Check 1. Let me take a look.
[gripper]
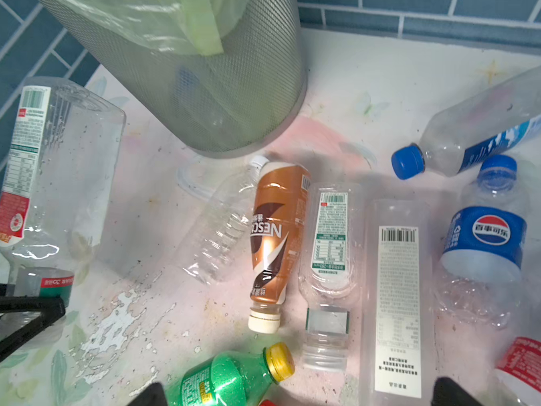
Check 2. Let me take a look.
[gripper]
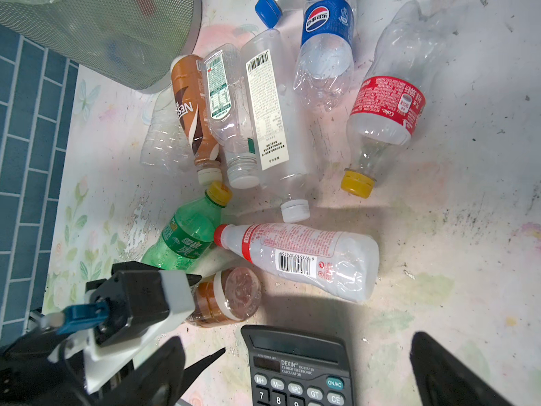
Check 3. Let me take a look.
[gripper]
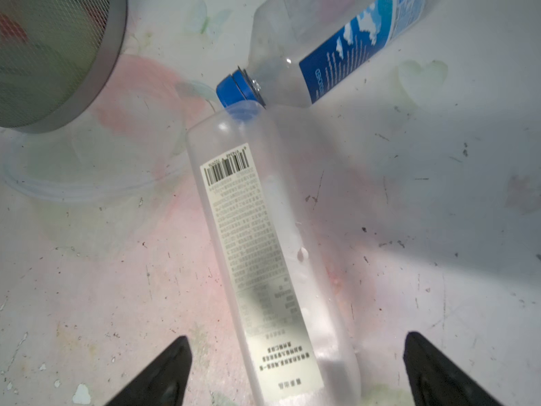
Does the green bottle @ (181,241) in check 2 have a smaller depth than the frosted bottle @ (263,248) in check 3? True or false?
false
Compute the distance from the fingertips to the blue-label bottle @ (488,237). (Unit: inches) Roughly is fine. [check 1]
8
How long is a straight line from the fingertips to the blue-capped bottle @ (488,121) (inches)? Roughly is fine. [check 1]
12
